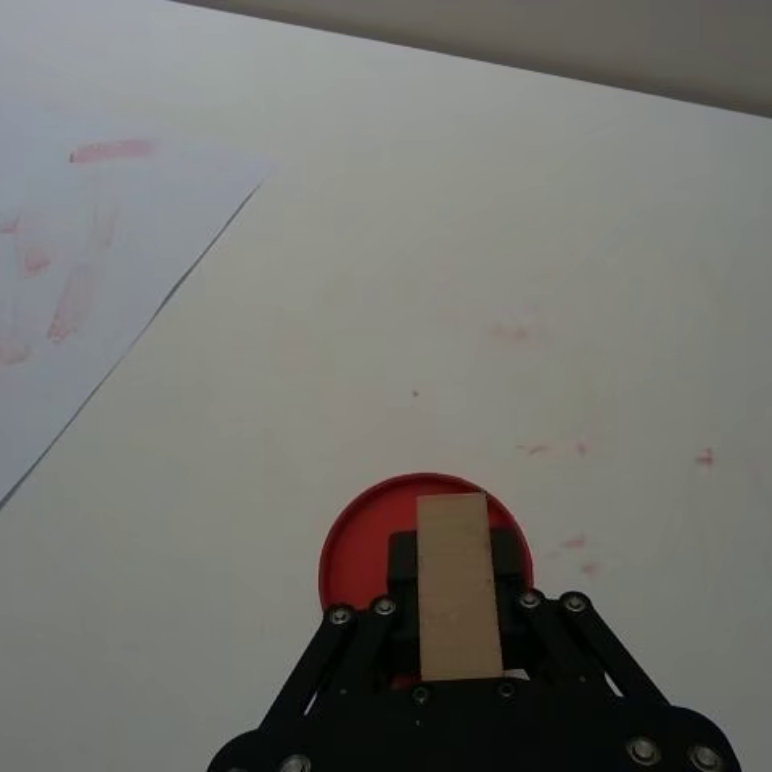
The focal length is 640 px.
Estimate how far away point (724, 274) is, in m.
0.276
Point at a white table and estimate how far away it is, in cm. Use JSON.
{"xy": [647, 272], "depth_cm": 27.7}
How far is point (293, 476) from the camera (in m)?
0.224
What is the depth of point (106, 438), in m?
0.232
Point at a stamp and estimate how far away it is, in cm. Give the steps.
Location: (455, 583)
Opposite edges: (418, 588), (494, 585)
Apparent size = sqrt((494 - 418)^2 + (588 - 585)^2) = 76 px
Physical size ≈ 1.7 cm
Distance from the camera = focal length * physical size / apparent size = 640 * 1.7 / 76 = 14.3 cm
